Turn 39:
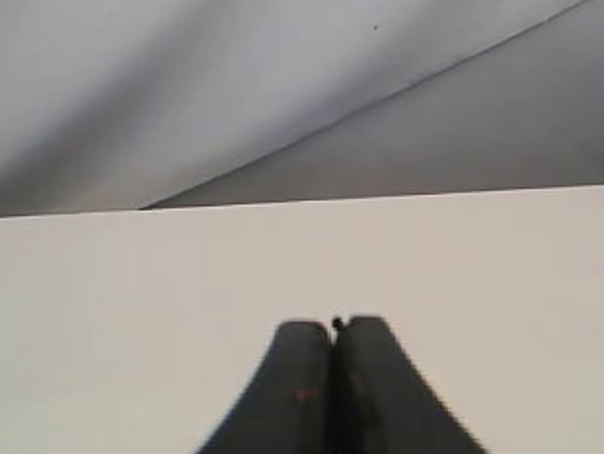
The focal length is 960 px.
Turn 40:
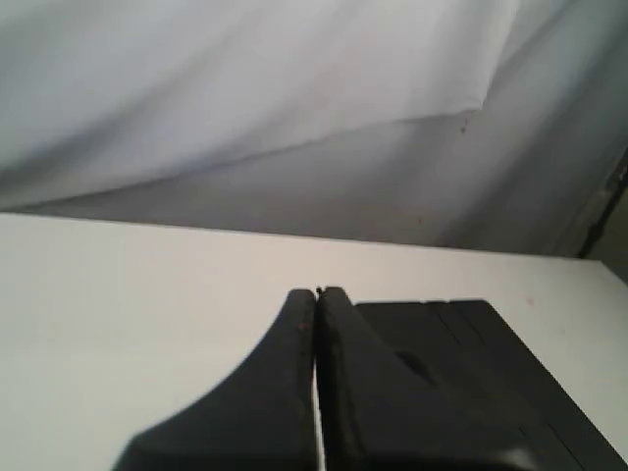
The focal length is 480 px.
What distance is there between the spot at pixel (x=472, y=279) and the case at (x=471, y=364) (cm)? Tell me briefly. My estimate is 26.5 cm.
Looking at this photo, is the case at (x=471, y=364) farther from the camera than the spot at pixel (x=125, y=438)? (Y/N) Y.
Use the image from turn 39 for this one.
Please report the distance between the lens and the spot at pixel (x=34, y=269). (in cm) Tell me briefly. That's 63.1 cm.
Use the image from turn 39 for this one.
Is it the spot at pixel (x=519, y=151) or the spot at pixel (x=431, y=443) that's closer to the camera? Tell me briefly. The spot at pixel (x=431, y=443).
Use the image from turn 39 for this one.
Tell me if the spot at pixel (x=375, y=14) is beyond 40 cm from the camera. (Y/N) Y.
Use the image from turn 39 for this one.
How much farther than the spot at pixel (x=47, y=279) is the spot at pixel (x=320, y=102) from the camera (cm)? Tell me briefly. That's about 32.5 cm.
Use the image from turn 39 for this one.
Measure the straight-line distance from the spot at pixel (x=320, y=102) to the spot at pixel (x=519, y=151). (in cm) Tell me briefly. That's roughly 22.3 cm.
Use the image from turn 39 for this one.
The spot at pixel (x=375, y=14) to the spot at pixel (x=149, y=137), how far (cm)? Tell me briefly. Around 25.0 cm, point to point.
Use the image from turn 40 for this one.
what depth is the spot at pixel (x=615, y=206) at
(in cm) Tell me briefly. Close to 117.7 cm.
